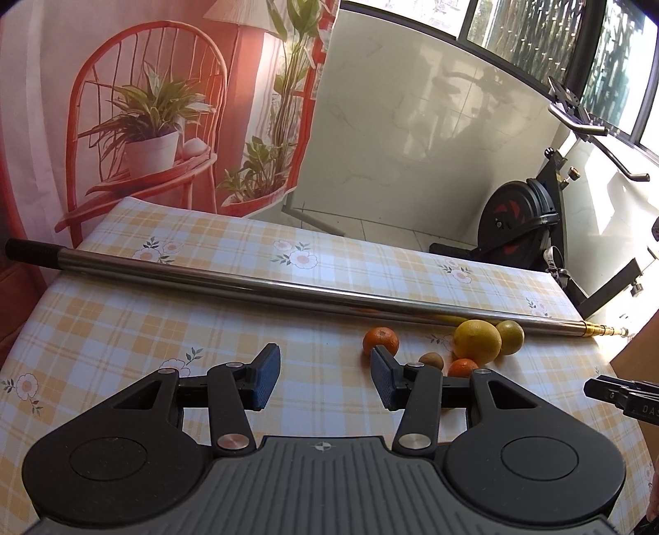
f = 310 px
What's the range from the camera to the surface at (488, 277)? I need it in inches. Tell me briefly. Depth: 19.8 inches.
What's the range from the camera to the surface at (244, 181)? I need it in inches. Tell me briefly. Depth: 36.0 inches.
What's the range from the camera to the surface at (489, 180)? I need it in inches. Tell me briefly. Depth: 55.0 inches.
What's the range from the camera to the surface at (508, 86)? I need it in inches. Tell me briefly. Depth: 42.2 inches.
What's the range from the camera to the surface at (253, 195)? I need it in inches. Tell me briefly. Depth: 38.6 inches.
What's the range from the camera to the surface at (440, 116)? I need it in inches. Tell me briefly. Depth: 47.1 inches.
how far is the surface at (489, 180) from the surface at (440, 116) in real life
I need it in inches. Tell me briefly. Close to 17.9 inches.
